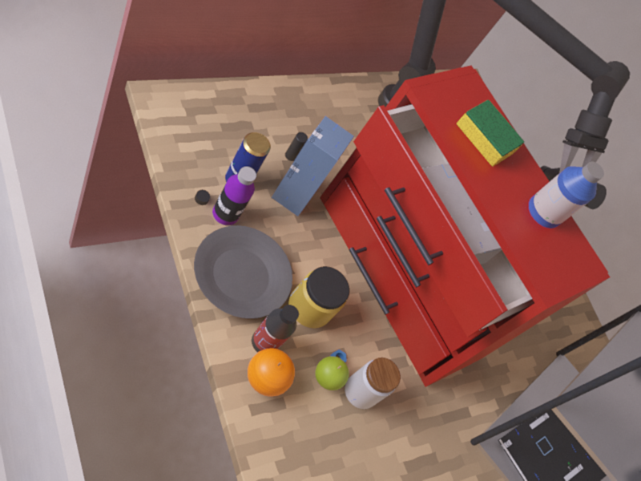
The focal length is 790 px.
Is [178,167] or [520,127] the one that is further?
[520,127]

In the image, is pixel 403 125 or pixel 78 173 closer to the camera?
pixel 403 125

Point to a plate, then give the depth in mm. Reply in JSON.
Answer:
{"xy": [243, 272], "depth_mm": 1473}

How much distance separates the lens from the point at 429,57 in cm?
167.9

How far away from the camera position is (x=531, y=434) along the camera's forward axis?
60.00 inches

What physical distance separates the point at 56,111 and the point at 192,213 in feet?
3.884

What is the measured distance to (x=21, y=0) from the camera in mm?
2612

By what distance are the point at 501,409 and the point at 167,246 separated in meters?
1.215

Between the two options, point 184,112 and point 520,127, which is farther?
point 520,127

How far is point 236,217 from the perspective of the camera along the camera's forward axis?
149.4 cm

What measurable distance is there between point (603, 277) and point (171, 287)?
54.82 inches

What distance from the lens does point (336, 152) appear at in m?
1.422

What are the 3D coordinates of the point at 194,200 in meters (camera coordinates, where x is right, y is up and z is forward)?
(-0.241, 0.077, 1.511)

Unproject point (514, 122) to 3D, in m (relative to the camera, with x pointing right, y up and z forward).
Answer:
(0.793, 0.484, 3.247)

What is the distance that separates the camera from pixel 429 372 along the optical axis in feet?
4.951

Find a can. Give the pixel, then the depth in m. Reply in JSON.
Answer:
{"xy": [249, 154], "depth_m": 1.452}

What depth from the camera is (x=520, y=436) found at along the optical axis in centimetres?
151.3

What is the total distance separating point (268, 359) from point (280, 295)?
16.4cm

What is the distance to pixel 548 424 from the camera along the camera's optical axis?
5.085ft
